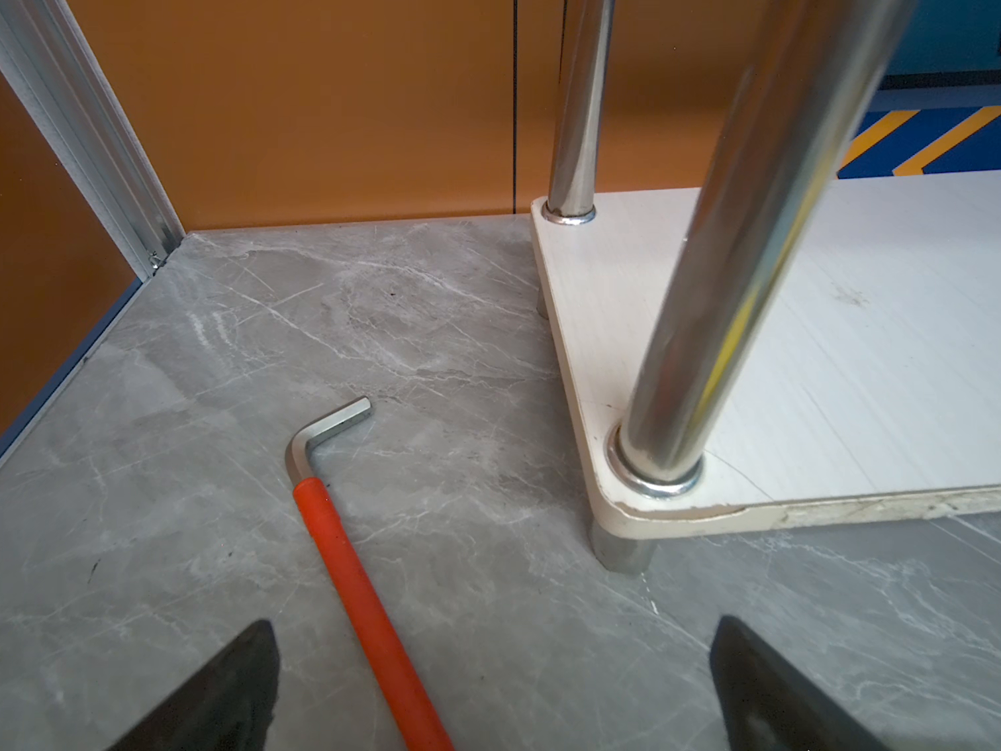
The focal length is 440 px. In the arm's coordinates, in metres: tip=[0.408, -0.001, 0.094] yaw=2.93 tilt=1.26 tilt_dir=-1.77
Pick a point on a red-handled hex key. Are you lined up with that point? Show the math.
Red-handled hex key: at (374, 626)
Spot straight below the gripper: (495, 734)
Error right in the picture ≈ -0.044 m
Error up in the picture ≈ 0.028 m
Picture right, in the arm's axes = (cos(yaw), sin(yaw)) = (cos(2.93), sin(2.93)) = (-0.978, 0.210)
Picture up, in the arm's axes = (-sin(yaw), cos(yaw)) = (-0.210, -0.978)
Move = error right × picture right + error up × picture up = -0.044 × (-0.978, 0.210) + 0.028 × (-0.210, -0.978) = (0.037, -0.037) m
New position = tip + move = (0.408, -0.001) + (0.037, -0.037) = (0.445, -0.038) m
Length of the move = √(0.037² + (-0.037)²) = 0.052 m
Lined up (within 0.02 m)? 0.052 ≥ 0.02, so no
